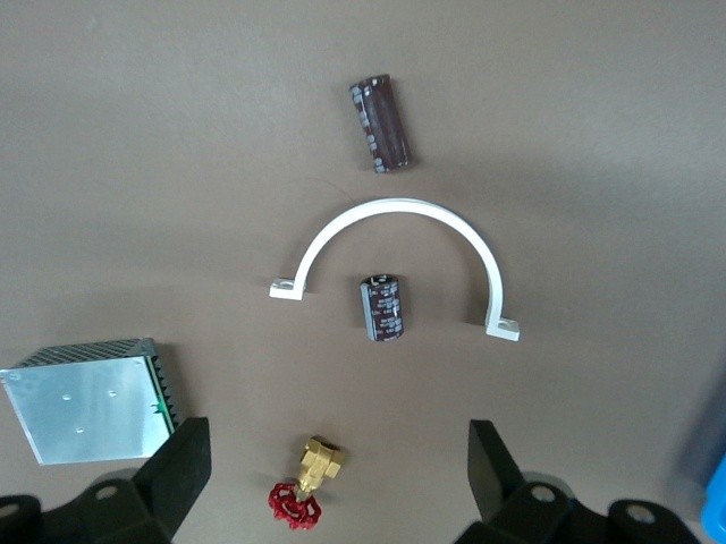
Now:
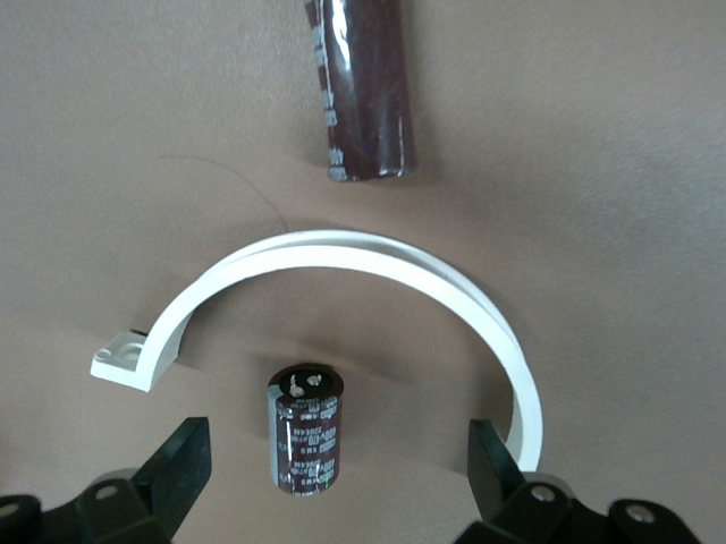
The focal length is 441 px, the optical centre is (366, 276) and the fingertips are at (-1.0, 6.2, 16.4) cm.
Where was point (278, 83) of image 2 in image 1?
[343, 136]
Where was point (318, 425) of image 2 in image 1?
[390, 296]
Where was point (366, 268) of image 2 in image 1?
[400, 209]
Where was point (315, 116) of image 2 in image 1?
[362, 147]
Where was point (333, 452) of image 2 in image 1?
[399, 314]
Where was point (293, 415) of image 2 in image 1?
[377, 292]
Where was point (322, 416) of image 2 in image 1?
[391, 291]
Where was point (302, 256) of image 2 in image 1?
[368, 211]
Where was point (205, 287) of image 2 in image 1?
[321, 239]
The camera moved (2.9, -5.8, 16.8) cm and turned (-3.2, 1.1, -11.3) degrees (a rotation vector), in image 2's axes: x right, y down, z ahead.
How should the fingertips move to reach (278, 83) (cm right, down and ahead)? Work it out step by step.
In image 1: (343, 136)
Lens distortion: small
With the camera's turn undone = (343, 136) rotated by (3.2, -1.1, 11.3) degrees = (365, 106)
Disparity in x = 365 - 278 = 87 px
Pixels from centre = 365 - 366 = -1 px
Depth = (focal length * move right - pixels from centre * move ahead) / disparity = (441 * 2.9 - (-1) * 16.8) / 87 = (1278.9 - (-16.8)) / 87 = 1295.7 / 87 = 14.9 cm
Right of the camera = (x - centre x) * depth / focal length = (278 - 366) * 14.9 / 441 = -3.0 cm
Down from the camera = (y - centre y) * depth / focal length = (83 - 276) * 14.9 / 441 = -6.5 cm
Offset = (right, down, depth) - fingertips = (-3.0, -6.5, 14.9) - (-1.0, 6.2, 16.4) = (-2.0, -12.7, -1.5) cm
Would the fingertips close on that exact spot? no
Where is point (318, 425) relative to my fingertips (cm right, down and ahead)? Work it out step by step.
In image 1: (390, 296)
Lens distortion: small
With the camera's turn undone = (390, 296) rotated by (3.2, -1.1, 11.3) degrees = (380, 275)
Disparity in y = 275 - 425 = -150 px
Pixels from centre = 275 - 276 = -1 px
Depth = (focal length * move down - pixels from centre * move ahead) / disparity = (441 * (-5.8) - (-1) * 16.8) / (-150) = (-2557.8 - (-16.8)) / (-150) = -2541 / (-150) = 16.9 cm
Right of the camera = (x - centre x) * depth / focal length = (318 - 366) * 16.9 / 441 = -1.8 cm
Down from the camera = (y - centre y) * depth / focal length = (425 - 276) * 16.9 / 441 = 5.7 cm
Offset = (right, down, depth) - fingertips = (-1.8, 5.7, 16.9) - (-1.0, 6.2, 16.4) = (-0.8, -0.5, 0.5) cm
Would the fingertips close on that exact spot? maybe
